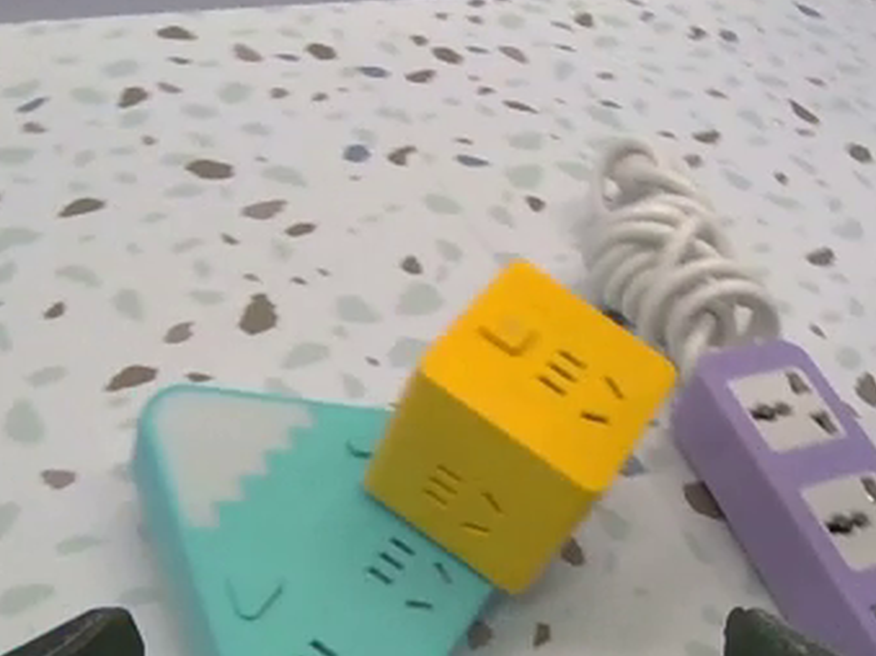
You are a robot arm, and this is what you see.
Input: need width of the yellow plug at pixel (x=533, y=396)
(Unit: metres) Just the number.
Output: 0.056
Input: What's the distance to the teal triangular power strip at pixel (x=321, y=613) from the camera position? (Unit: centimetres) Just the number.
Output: 27.5
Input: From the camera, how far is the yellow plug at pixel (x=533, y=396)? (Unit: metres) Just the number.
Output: 0.262
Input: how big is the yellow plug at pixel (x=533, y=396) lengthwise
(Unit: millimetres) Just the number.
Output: 81
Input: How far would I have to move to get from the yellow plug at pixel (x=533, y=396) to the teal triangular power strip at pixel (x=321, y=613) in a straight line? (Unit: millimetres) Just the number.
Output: 82
